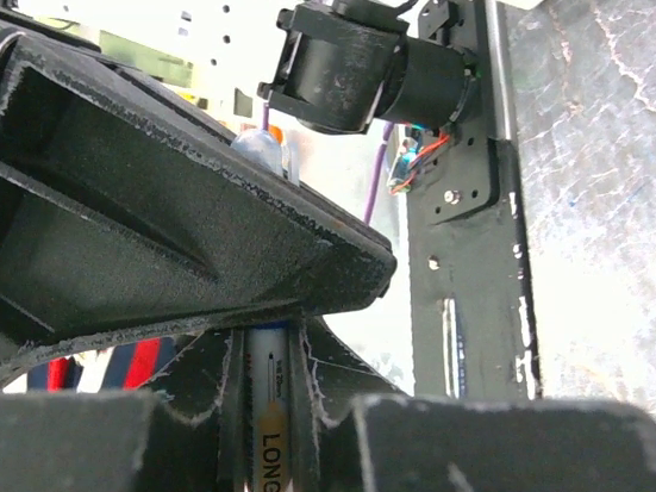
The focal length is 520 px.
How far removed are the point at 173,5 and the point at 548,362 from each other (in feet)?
1.046

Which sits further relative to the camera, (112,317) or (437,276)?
(437,276)

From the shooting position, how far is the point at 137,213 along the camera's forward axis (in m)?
0.097

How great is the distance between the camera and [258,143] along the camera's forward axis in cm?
10.2

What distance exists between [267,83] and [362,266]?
0.262 metres

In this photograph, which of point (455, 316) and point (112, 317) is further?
point (455, 316)

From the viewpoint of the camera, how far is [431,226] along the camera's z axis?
417mm

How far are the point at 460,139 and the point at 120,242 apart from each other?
0.329 m

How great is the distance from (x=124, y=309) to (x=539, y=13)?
344 mm

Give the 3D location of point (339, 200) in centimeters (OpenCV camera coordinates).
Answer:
(1.2, -5.0, 57.1)

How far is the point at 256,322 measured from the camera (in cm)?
10.2

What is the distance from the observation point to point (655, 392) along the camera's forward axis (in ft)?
0.843

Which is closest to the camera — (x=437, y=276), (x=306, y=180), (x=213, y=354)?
(x=213, y=354)

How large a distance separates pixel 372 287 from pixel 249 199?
30 mm

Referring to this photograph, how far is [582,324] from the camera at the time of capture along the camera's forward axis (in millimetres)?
295

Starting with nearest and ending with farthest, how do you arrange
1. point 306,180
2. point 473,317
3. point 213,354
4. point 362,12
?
point 213,354 < point 362,12 < point 473,317 < point 306,180

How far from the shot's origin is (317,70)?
0.325 meters

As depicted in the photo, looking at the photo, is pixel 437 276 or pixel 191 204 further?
pixel 437 276

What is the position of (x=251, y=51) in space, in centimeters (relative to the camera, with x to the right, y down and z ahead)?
(-5.0, -12.6, 33.0)

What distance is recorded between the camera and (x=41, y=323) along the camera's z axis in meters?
0.104

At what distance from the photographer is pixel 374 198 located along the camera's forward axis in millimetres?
501

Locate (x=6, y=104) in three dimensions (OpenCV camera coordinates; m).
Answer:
(-0.054, -0.024, 0.081)

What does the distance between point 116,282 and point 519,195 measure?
0.980 ft
